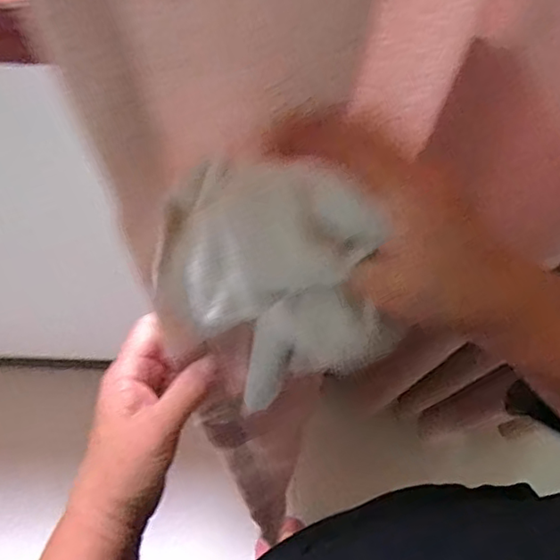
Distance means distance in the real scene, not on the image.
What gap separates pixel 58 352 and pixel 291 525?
2.163 ft

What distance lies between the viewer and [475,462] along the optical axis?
123.7 cm

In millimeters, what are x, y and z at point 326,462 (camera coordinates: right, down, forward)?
(106, 411, 1305)

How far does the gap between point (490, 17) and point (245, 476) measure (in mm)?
502

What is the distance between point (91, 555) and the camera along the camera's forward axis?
0.317 meters

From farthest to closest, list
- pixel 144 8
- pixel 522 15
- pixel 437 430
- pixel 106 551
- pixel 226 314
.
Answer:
pixel 437 430 → pixel 522 15 → pixel 106 551 → pixel 226 314 → pixel 144 8

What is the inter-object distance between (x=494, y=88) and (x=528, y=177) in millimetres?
74

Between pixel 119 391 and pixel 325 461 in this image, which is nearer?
pixel 119 391

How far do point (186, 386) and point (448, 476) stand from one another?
1082mm

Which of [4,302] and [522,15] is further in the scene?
[4,302]

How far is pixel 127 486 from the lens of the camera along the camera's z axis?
320mm

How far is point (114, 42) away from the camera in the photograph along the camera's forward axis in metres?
0.209

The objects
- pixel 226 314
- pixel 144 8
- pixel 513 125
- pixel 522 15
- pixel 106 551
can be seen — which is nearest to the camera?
pixel 144 8

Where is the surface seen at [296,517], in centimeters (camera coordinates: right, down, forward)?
(3.4, 49.4, 120.3)

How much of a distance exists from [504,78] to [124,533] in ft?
1.277

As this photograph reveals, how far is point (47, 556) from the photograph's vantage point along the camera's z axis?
0.329 meters

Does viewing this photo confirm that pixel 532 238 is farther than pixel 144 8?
Yes

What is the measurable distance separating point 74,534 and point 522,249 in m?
0.393

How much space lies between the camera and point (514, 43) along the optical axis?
15.32 inches

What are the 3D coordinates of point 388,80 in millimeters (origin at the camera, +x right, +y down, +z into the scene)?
(54, -100, 289)

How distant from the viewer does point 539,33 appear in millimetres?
375

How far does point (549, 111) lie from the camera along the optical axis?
1.318ft

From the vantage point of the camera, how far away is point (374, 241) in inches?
10.96
